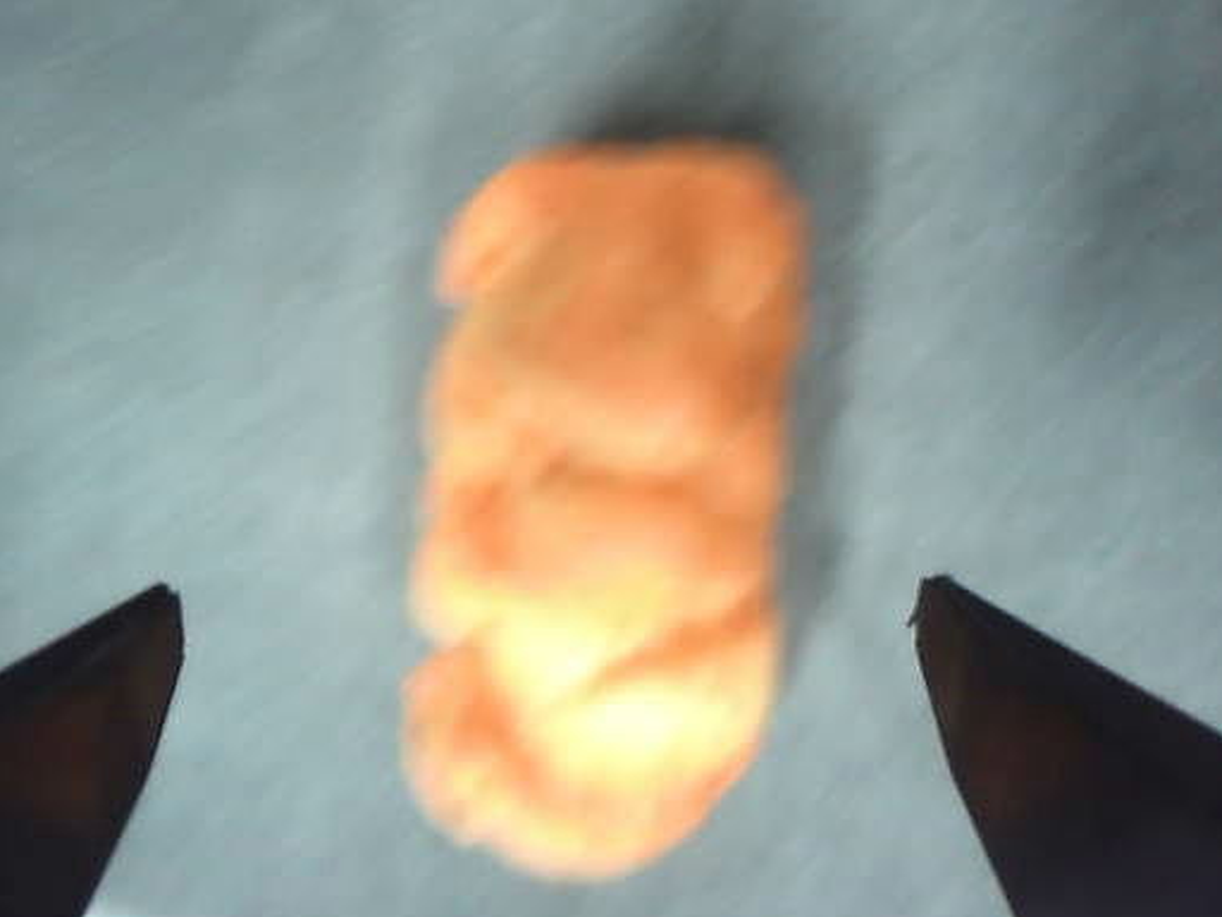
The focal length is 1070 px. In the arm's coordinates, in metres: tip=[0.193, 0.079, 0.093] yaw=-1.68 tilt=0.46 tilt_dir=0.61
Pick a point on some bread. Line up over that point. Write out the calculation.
Bread: pixel (602, 507)
Where the gripper would land: (639, 544)
Error right in the image ≈ -0.006 m
Error up in the image ≈ 0.005 m
Image right, in the arm's axes = (cos(yaw), sin(yaw)) = (cos(-1.68), sin(-1.68)) = (-0.109, -0.994)
Image up, in the arm's axes = (-sin(yaw), cos(yaw)) = (0.994, -0.109)
Move = error right * image right + error up * image up = -0.006 * (-0.109, -0.994) + 0.005 * (0.994, -0.109) = (0.006, 0.005) m
Goal = tip + move = (0.193, 0.079) + (0.006, 0.005) = (0.199, 0.084) m
Distance to move = sqrt(0.006^2 + 0.005^2) = 0.008 m
Lined up to begin with (within 0.02 m)? 0.008 < 0.02, so yes
